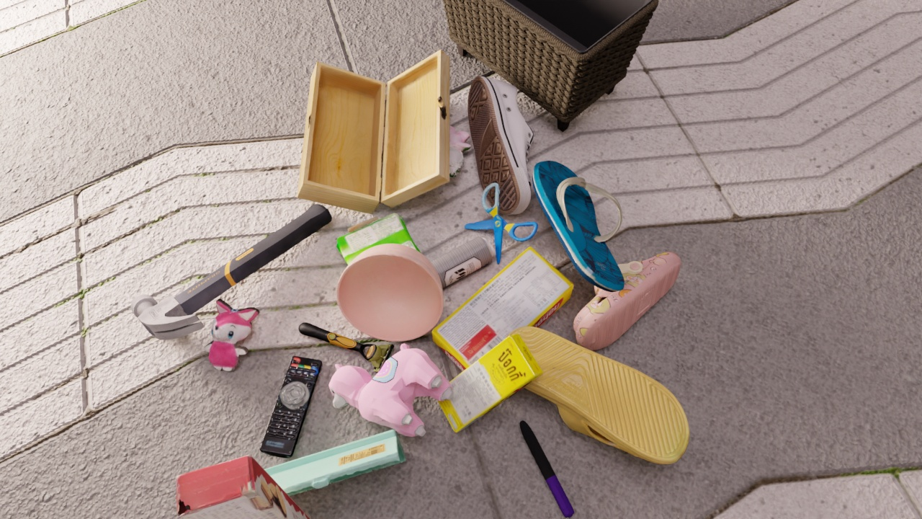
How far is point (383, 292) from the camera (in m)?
0.894
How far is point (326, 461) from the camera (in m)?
0.782
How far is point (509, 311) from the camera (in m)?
0.928
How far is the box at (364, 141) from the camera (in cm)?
106.8
